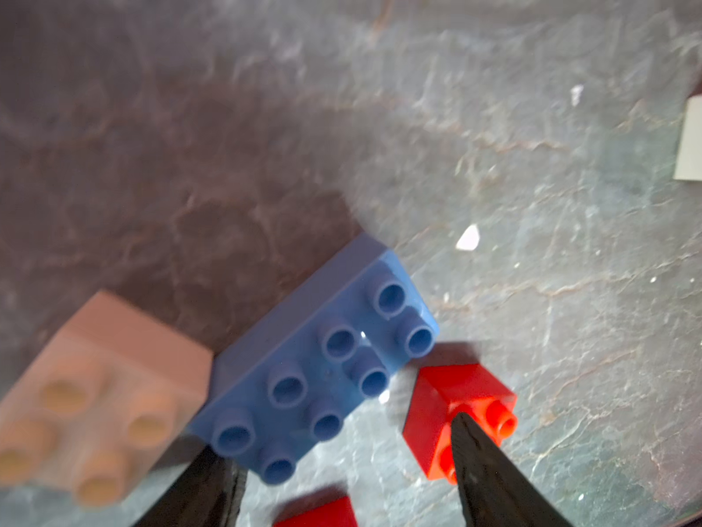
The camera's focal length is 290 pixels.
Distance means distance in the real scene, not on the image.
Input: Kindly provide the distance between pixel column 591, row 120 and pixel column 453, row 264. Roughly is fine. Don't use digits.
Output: seventy-two millimetres
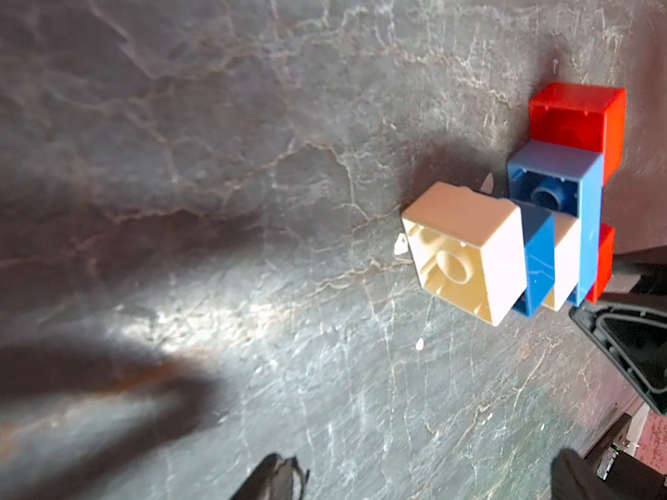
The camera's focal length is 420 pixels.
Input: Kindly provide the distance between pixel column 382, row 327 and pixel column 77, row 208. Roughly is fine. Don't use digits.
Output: ninety millimetres
